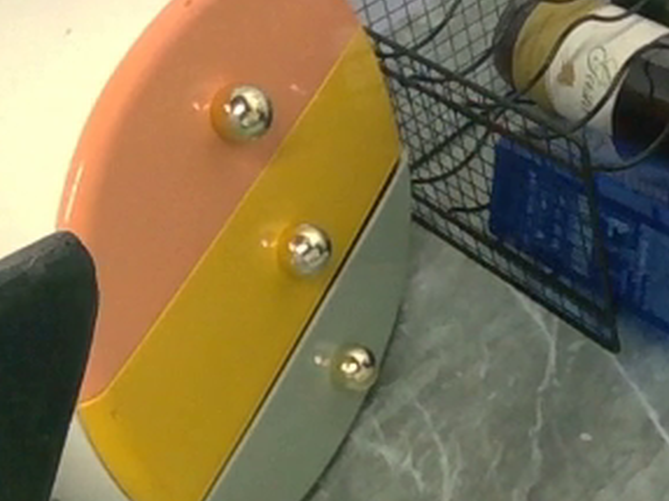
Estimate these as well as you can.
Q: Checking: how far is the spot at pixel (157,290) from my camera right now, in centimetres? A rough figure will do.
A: I'd say 36 cm.
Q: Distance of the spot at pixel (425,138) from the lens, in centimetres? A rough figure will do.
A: Estimated at 65 cm.
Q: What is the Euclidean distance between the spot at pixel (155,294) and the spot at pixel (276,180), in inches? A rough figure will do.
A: Just about 3 in.
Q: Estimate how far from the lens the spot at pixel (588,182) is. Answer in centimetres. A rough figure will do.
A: 47 cm or so.
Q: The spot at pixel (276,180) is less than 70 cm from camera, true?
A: Yes
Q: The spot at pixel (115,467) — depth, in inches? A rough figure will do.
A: 14 in or so.
